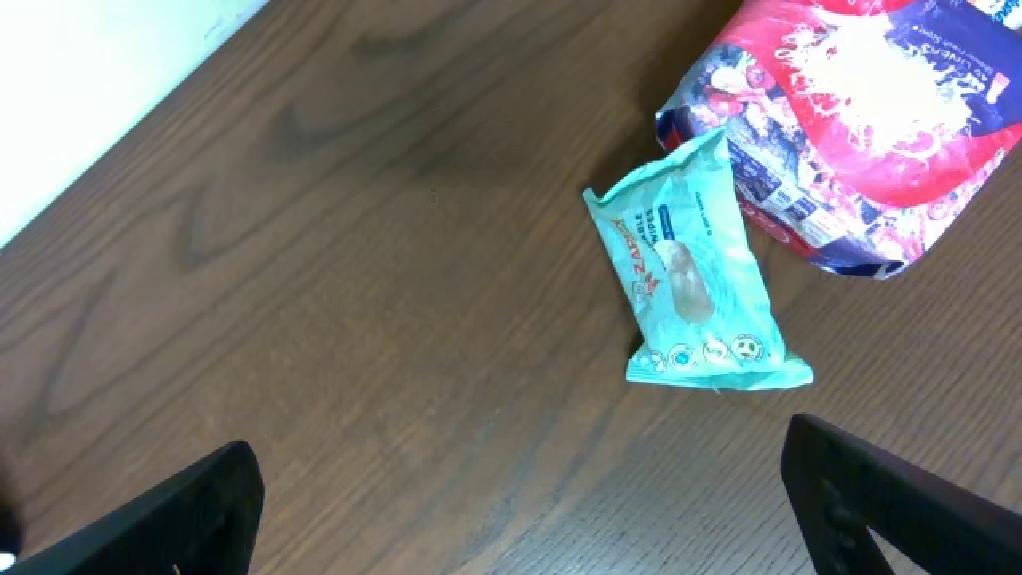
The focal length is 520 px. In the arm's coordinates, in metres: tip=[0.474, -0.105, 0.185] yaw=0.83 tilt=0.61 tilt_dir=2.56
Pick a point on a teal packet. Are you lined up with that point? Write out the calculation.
Teal packet: at (665, 216)
Spot straight below the gripper: (545, 408)
Error right in the picture ≈ 0.060 m
Error up in the picture ≈ 0.094 m
Picture right, in the arm's axes = (cos(yaw), sin(yaw)) = (cos(0.83), sin(0.83)) = (0.675, 0.738)
Picture up, in the arm's axes = (-sin(yaw), cos(yaw)) = (-0.738, 0.675)
Move = error right * picture right + error up * picture up = 0.060 * (0.675, 0.738) + 0.094 * (-0.738, 0.675) = (-0.029, 0.108) m
New position = tip + move = (0.474, -0.105) + (-0.029, 0.108) = (0.445, 0.003) m
Distance to move = sqrt((-0.029)^2 + 0.108^2) = 0.112 m
Lined up (within 0.02 m)? 0.112 >= 0.02, so no
